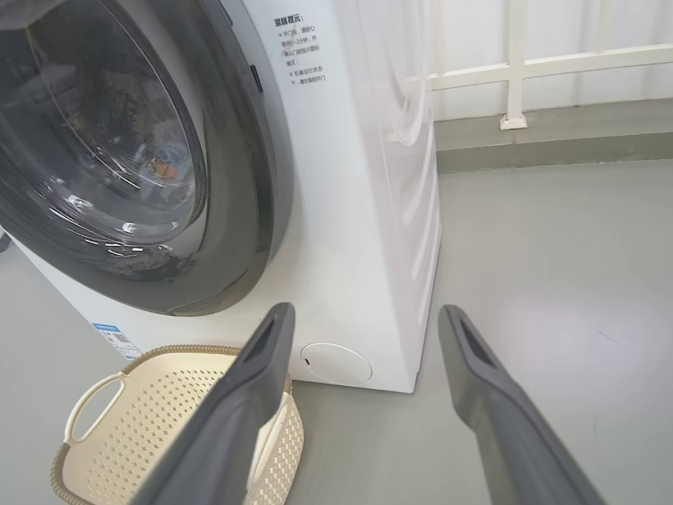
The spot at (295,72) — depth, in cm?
27.4cm
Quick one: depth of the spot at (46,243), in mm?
472mm
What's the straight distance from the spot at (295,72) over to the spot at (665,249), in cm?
72.8cm
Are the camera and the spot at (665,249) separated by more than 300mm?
yes
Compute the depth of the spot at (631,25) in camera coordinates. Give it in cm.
84.5cm
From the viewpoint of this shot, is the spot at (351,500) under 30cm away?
no
